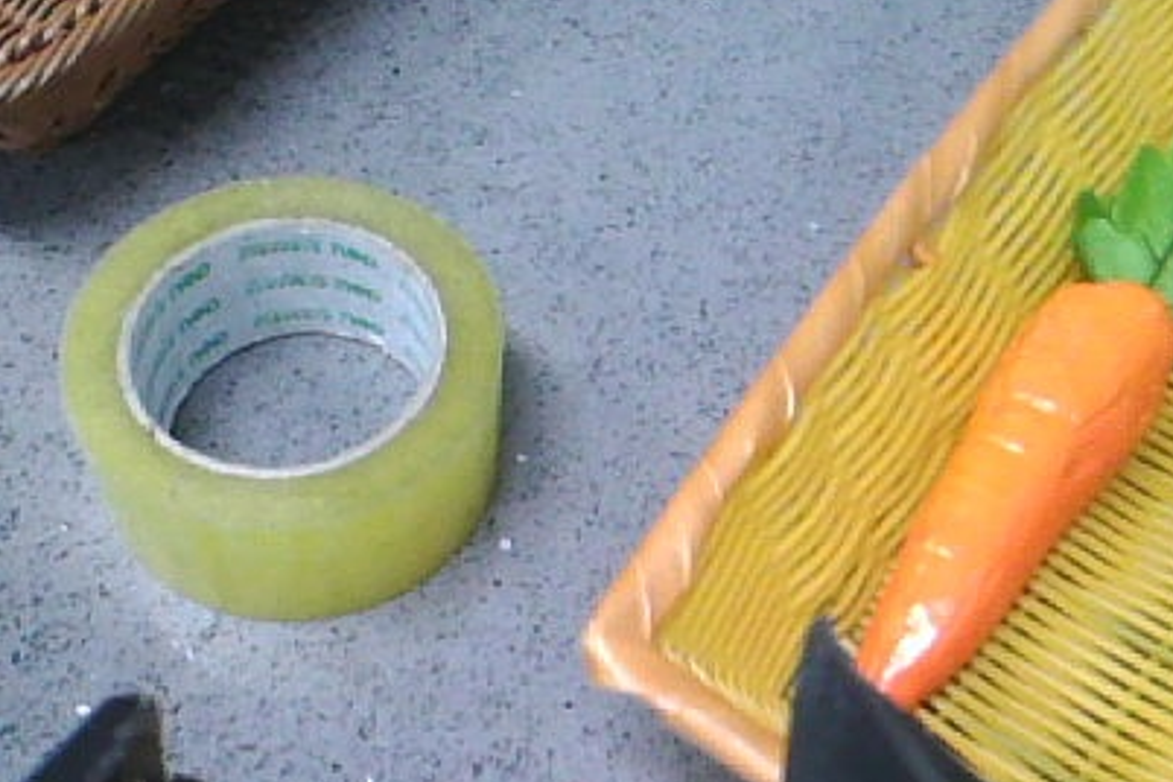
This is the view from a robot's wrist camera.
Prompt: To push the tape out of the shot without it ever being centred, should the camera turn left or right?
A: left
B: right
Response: B

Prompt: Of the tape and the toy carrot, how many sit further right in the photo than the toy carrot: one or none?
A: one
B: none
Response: B

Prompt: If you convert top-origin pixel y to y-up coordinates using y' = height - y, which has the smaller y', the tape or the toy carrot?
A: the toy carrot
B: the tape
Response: A

